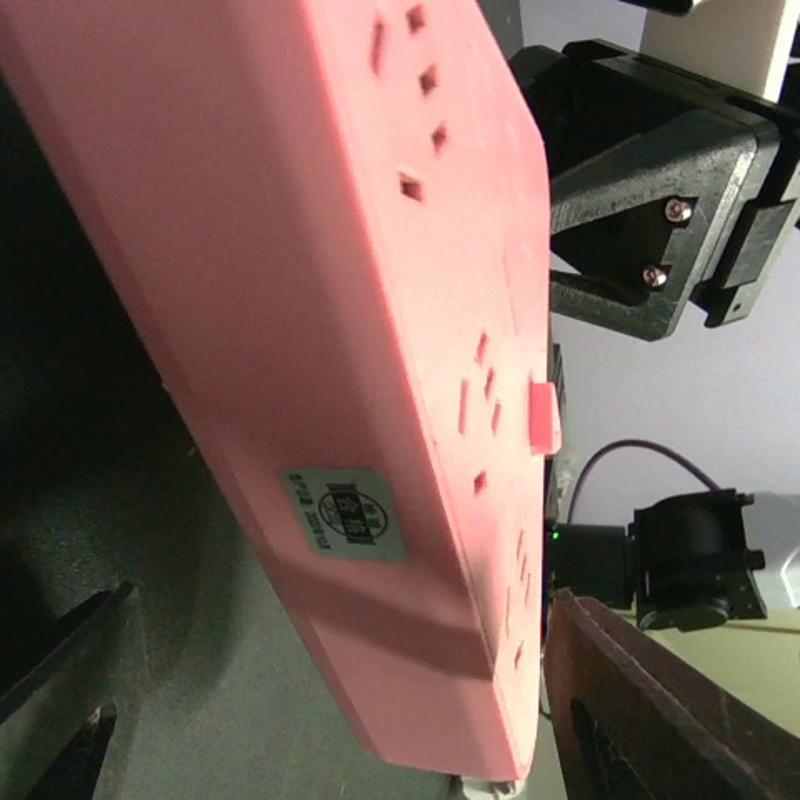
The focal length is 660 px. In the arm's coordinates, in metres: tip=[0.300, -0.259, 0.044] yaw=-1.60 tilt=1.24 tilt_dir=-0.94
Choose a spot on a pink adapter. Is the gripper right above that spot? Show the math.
Pink adapter: pixel (304, 182)
Going straight down, the gripper lands at: (345, 630)
Offset right in the image ~ -0.045 m
Offset up in the image ~ 0.045 m
Image right, in the arm's axes = (cos(yaw), sin(yaw)) = (cos(-1.60), sin(-1.60)) = (-0.029, -1.000)
Image up, in the arm's axes = (-sin(yaw), cos(yaw)) = (1.000, -0.029)
Move = offset right * image right + offset up * image up = -0.045 * (-0.029, -1.000) + 0.045 * (1.000, -0.029) = (0.046, 0.044) m
New position = tip + move = (0.300, -0.259) + (0.046, 0.044) = (0.346, -0.215) m
Distance to move = sqrt(0.046**2 + 0.044**2) = 0.064 m
Lined up (within 0.02 m)? 0.064 >= 0.02, so no
